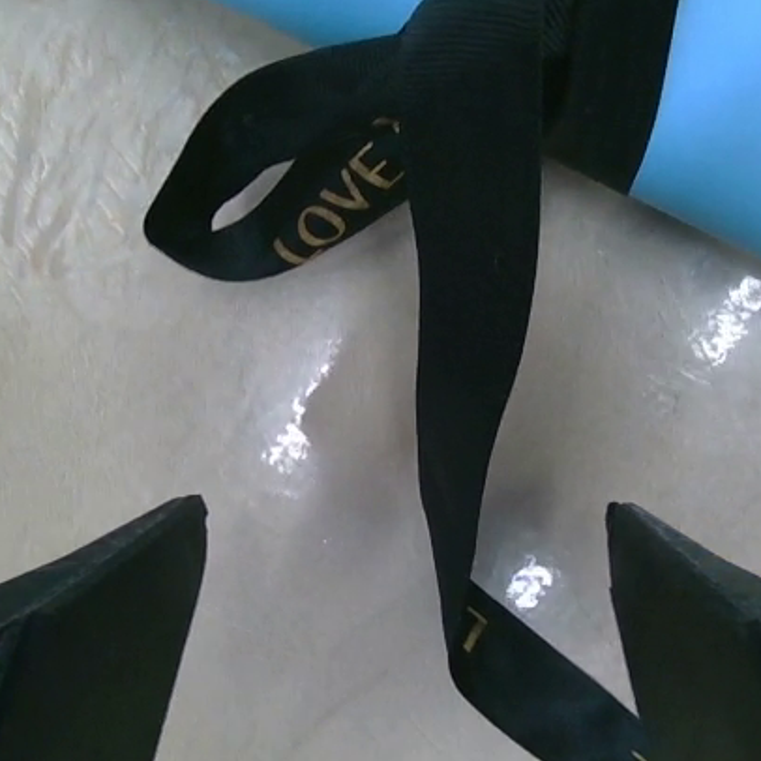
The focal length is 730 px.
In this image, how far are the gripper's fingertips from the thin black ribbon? Roughly 89 mm.
